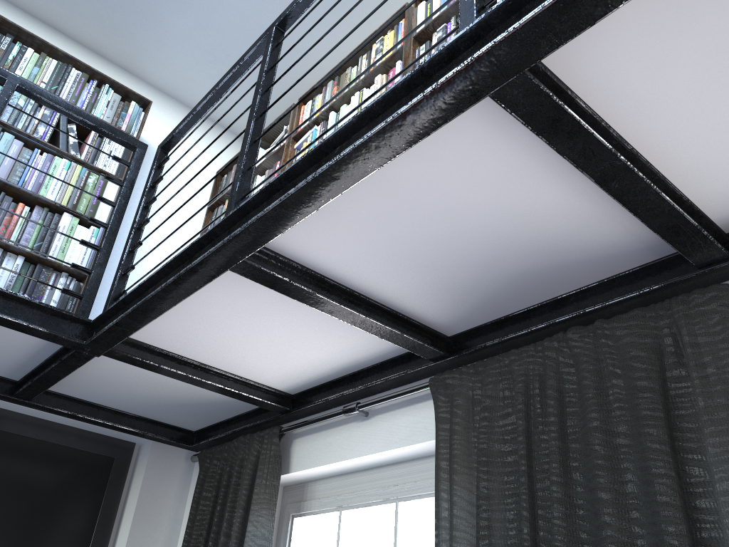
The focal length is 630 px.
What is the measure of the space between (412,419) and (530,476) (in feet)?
2.04

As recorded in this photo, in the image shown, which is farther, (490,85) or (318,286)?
(318,286)

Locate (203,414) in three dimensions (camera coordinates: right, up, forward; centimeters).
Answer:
(-76, -79, 299)

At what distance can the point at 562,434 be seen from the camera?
5.22 feet

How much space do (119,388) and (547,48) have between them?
2418 millimetres

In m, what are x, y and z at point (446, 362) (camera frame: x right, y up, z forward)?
(0.27, -0.37, 2.07)

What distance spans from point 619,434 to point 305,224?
910 millimetres

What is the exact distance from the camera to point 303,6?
200 centimetres

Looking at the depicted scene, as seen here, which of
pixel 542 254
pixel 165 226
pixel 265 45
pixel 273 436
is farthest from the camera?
pixel 165 226

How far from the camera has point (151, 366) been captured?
2335 mm

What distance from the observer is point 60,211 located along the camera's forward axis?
3032 millimetres

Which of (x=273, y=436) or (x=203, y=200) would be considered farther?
(x=203, y=200)

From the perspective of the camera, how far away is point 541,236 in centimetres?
157

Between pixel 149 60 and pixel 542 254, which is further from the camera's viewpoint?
pixel 149 60

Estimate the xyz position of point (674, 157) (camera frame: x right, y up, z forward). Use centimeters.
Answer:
(64, 19, 130)

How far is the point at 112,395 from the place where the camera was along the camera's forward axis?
2858 mm

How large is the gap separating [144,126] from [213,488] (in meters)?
2.20

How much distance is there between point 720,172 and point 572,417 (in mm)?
691

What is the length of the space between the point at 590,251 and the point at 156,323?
1427mm

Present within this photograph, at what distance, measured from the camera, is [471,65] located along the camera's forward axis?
1.04 metres

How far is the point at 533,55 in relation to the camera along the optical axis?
1.02 m

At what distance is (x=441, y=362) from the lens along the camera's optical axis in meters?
2.08

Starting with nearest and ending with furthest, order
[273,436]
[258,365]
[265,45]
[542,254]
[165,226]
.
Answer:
[542,254] → [265,45] → [258,365] → [273,436] → [165,226]
